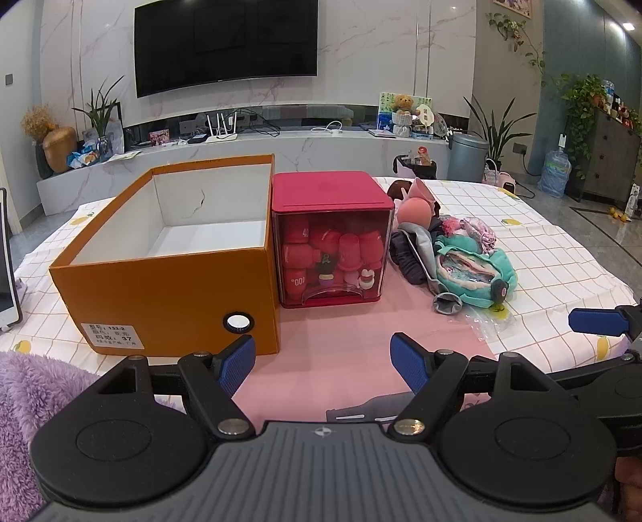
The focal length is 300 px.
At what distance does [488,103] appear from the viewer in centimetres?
182.3

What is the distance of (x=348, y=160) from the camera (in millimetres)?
1737

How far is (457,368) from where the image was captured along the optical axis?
8.7 cm

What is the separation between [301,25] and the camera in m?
1.342

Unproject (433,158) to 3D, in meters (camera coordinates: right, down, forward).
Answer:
(0.722, -0.730, 1.770)

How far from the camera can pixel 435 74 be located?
1.678m

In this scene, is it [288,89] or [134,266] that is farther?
[288,89]

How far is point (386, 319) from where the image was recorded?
335mm

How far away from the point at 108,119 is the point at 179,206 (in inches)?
71.66

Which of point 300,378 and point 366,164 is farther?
point 366,164

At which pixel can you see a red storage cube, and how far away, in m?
(331, 241), 0.308 m

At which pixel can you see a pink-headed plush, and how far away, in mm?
(415, 209), 426 mm

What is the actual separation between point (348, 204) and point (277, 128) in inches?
69.33

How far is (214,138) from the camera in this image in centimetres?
163.3

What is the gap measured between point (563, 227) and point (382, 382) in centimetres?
201.4

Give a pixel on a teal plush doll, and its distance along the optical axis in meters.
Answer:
(475,275), 0.380 meters

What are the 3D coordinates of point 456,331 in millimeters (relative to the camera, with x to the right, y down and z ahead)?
(154, 71, 318)

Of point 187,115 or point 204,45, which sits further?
point 187,115

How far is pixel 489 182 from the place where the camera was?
5.651ft

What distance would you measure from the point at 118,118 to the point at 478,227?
220.6 centimetres
